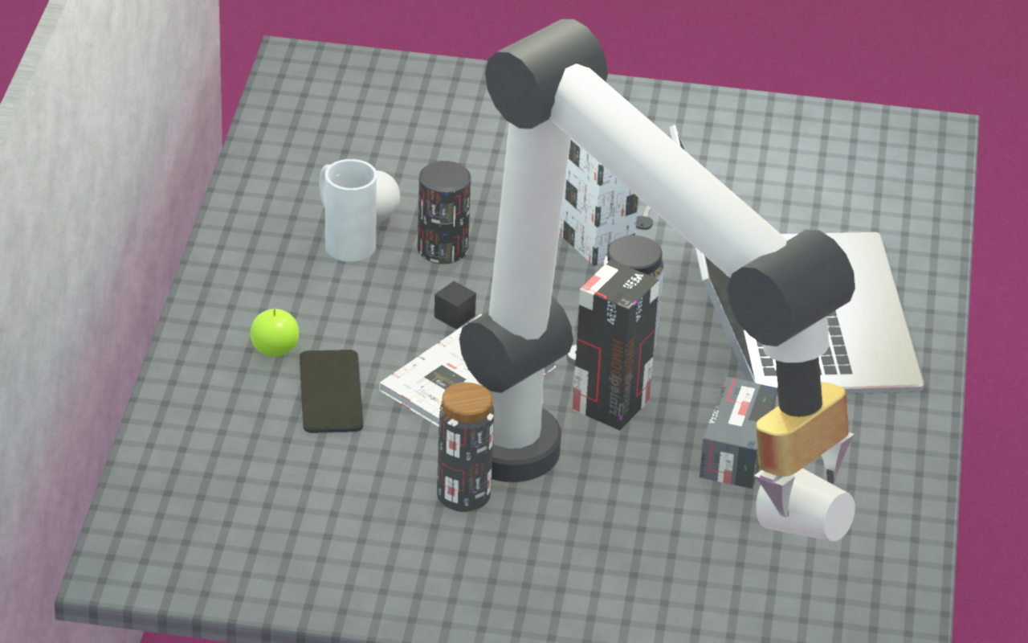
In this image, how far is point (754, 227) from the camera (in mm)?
3359

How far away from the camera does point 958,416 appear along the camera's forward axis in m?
3.952

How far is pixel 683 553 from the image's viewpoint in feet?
12.275

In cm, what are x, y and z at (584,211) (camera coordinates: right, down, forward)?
(9.0, -14.0, 413.4)

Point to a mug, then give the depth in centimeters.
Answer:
(349,209), 409.6 centimeters

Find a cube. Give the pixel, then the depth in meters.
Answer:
[454,305], 4.027 meters

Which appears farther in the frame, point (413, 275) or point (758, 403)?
point (413, 275)

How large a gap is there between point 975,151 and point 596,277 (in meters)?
0.789

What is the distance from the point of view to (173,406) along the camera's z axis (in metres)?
3.912

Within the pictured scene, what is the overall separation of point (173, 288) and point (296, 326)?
206 mm

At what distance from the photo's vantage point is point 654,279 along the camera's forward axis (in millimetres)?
3836

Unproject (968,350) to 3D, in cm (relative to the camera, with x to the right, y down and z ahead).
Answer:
(71.8, 4.5, 509.6)

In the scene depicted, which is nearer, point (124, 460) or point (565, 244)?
point (124, 460)

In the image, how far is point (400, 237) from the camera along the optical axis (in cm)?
419.2

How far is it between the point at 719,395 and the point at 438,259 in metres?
0.470

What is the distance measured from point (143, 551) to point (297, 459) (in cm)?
23.8

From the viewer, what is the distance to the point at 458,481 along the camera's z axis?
12.289 ft

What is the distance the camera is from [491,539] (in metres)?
3.747
